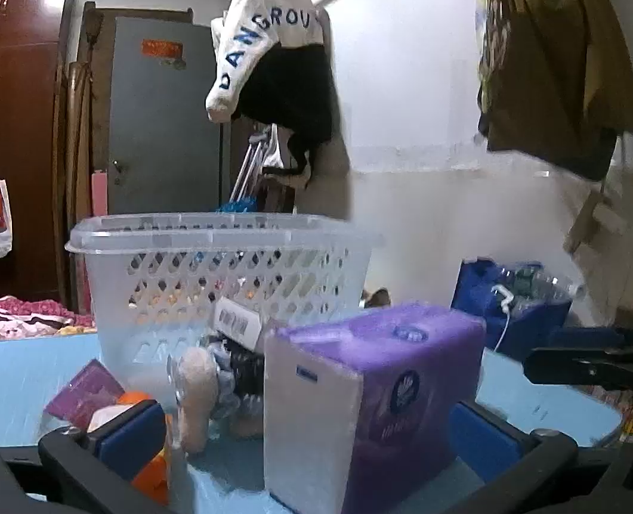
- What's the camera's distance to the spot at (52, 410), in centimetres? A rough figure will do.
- about 22 cm
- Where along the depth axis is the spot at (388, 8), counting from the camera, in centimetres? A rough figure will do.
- about 125 cm
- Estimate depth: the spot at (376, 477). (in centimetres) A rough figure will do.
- about 19 cm
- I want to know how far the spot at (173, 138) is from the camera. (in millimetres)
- about 2665 mm
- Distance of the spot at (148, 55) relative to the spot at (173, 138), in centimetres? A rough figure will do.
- about 58 cm
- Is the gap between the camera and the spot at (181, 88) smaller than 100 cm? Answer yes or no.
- no
